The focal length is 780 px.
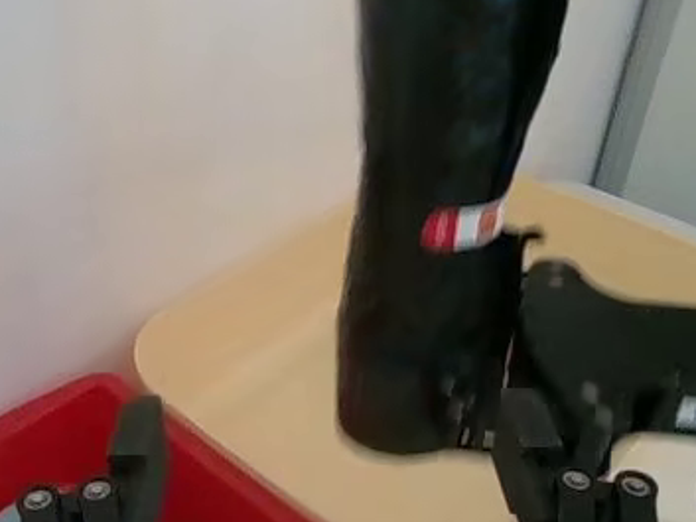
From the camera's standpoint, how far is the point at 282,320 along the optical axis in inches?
20.81

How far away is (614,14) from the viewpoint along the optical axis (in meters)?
0.809

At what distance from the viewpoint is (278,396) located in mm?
499

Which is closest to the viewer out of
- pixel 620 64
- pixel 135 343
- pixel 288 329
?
pixel 135 343

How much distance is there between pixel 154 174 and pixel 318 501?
0.201m

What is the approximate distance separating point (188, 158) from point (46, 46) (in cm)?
10.4

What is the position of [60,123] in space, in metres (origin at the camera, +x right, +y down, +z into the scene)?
(-0.132, -0.063, 0.359)

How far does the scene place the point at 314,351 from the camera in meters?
0.538

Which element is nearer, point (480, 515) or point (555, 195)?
point (480, 515)

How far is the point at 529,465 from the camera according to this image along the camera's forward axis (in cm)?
15.1

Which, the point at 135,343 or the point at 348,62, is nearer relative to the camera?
the point at 135,343

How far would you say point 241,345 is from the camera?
1.650 ft

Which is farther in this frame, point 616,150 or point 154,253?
point 616,150

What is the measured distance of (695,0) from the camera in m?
0.836

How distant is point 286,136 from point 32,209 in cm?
17.3

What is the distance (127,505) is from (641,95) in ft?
2.841

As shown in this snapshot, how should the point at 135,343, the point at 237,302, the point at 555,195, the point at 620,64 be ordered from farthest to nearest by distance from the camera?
1. the point at 620,64
2. the point at 555,195
3. the point at 237,302
4. the point at 135,343

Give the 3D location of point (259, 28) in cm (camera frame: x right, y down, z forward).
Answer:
(-4.9, -12.6, 43.8)

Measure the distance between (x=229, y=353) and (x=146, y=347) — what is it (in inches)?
3.21

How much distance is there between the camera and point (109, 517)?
0.445 ft

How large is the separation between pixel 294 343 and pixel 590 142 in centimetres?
50.1

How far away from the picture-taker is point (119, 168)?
1.295 ft

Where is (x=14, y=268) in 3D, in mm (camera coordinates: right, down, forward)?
(-158, 4, 364)
